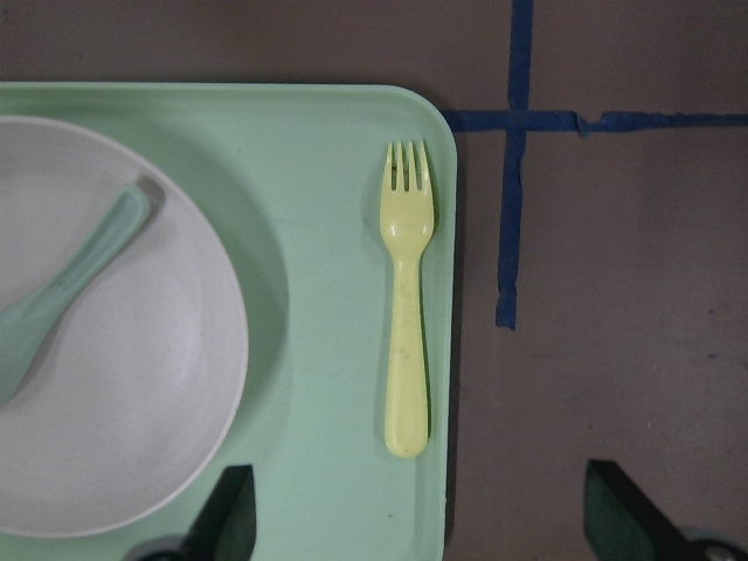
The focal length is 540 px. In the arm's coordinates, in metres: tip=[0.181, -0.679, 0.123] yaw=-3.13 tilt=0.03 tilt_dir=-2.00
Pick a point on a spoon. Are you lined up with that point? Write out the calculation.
Spoon: at (27, 320)
Where the gripper would land: (397, 375)
Error right in the picture ≈ -0.182 m
Error up in the picture ≈ 0.033 m
Picture right, in the arm's axes = (cos(yaw), sin(yaw)) = (cos(-3.13), sin(-3.13)) = (-1.000, -0.012)
Picture up, in the arm's axes = (-sin(yaw), cos(yaw)) = (0.012, -1.000)
Move = error right × picture right + error up × picture up = -0.182 × (-1.000, -0.012) + 0.033 × (0.012, -1.000) = (0.182, -0.031) m
Target = tip + move = (0.181, -0.679) + (0.182, -0.031) = (0.363, -0.710) m
Length of the move = √(0.182² + (-0.031)²) = 0.185 m
Lined up (within 0.02 m)? 0.185 ≥ 0.02, so no
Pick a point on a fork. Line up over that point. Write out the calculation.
Fork: at (406, 207)
Where the gripper would land: (397, 375)
Error right in the picture ≈ 0.005 m
Error up in the picture ≈ 0.084 m
Picture right, in the arm's axes = (cos(yaw), sin(yaw)) = (cos(-3.13), sin(-3.13)) = (-1.000, -0.012)
Picture up, in the arm's axes = (-sin(yaw), cos(yaw)) = (0.012, -1.000)
Move = error right × picture right + error up × picture up = 0.005 × (-1.000, -0.012) + 0.084 × (0.012, -1.000) = (-0.004, -0.084) m
Target = tip + move = (0.181, -0.679) + (-0.004, -0.084) = (0.177, -0.763) m
Length of the move = √((-0.004)² + (-0.084)²) = 0.084 m
Lined up to begin with (within 0.02 m)? 0.084 ≥ 0.02, so no
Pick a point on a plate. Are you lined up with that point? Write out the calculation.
Plate: at (123, 409)
Where the gripper would land: (397, 375)
Error right in the picture ≈ -0.141 m
Error up in the picture ≈ -0.015 m
Picture right, in the arm's axes = (cos(yaw), sin(yaw)) = (cos(-3.13), sin(-3.13)) = (-1.000, -0.012)
Picture up, in the arm's axes = (-sin(yaw), cos(yaw)) = (0.012, -1.000)
Move = error right × picture right + error up × picture up = -0.141 × (-1.000, -0.012) + (-0.015) × (0.012, -1.000) = (0.141, 0.017) m
Target = tip + move = (0.181, -0.679) + (0.141, 0.017) = (0.322, -0.662) m
Length of the move = √(0.141² + 0.017²) = 0.142 m
Lined up (within 0.02 m)? 0.142 ≥ 0.02, so no
